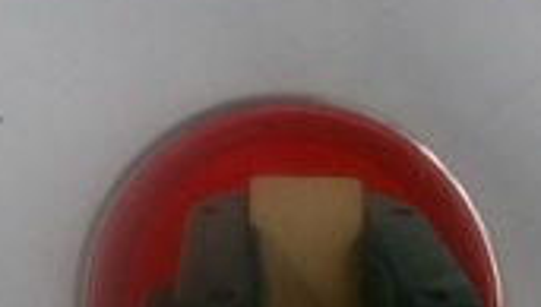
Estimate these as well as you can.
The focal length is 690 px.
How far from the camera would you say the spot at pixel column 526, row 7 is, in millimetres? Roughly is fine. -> Around 157 millimeters.
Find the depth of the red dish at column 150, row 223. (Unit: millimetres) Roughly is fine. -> Around 126 millimeters.
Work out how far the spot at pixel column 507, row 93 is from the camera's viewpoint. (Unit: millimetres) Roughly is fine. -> Around 153 millimeters.
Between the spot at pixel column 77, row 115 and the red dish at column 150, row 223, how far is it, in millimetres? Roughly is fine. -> Around 31 millimeters.
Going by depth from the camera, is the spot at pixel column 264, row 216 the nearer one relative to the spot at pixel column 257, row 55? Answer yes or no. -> Yes.
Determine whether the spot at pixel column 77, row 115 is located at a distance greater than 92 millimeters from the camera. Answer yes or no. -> Yes.
